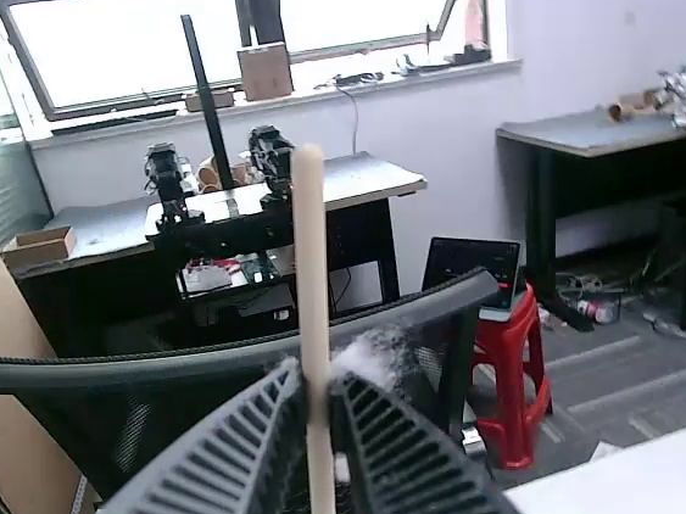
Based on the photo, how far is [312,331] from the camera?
0.123 meters

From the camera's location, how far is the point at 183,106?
2.039 metres

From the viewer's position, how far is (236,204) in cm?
144.3

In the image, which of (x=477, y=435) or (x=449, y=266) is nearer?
(x=477, y=435)

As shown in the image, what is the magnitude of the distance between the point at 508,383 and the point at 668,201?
4.177ft

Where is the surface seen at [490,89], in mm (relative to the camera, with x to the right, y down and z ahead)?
(586, -665, 2215)

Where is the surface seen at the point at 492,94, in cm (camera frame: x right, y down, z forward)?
(59.8, -64.8, 222.2)

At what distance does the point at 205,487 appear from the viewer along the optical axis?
8.7 cm

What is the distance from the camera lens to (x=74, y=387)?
44.1 cm

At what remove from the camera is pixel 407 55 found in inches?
89.10

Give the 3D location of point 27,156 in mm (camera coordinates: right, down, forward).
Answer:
(-1075, -342, 1887)

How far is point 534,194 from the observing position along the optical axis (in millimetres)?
2247

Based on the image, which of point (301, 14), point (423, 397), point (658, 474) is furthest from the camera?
point (301, 14)

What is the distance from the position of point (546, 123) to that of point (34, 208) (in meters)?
1.905

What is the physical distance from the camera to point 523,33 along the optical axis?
2177 millimetres

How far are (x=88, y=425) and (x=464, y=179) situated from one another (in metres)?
1.985

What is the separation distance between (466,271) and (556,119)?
1045 millimetres

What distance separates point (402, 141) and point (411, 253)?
47.6 cm

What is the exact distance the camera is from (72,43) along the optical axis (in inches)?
76.56

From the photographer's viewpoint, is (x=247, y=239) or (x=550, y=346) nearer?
(x=247, y=239)

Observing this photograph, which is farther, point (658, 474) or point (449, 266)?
point (449, 266)

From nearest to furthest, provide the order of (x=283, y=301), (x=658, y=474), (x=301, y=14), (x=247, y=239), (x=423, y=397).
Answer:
(x=658, y=474)
(x=423, y=397)
(x=247, y=239)
(x=283, y=301)
(x=301, y=14)

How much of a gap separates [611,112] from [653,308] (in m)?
0.761
